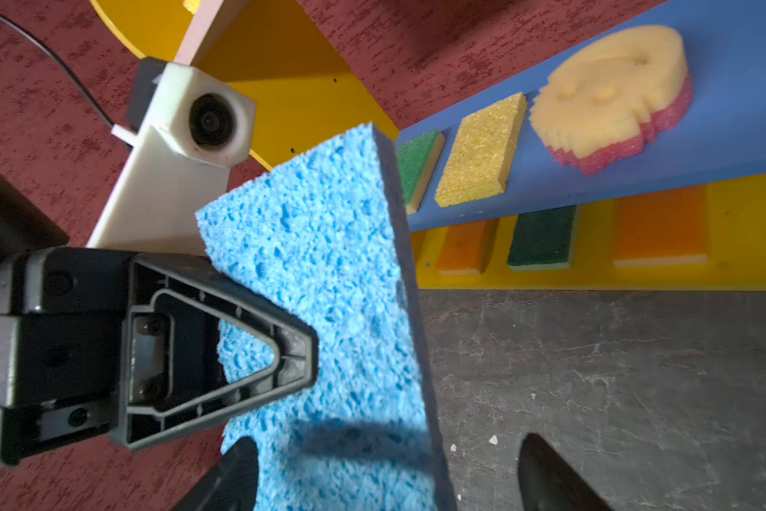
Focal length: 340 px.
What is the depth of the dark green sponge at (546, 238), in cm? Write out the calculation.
Physical size: about 7.0 cm
Endpoints: (513, 238), (575, 238)
Apparent size = 575 - 513 = 62 px
Distance = focal length * physical size / apparent size = 340 * 7.0 / 62 = 38.4 cm
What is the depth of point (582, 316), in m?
0.357
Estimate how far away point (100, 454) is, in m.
0.580
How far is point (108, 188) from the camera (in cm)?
60.6
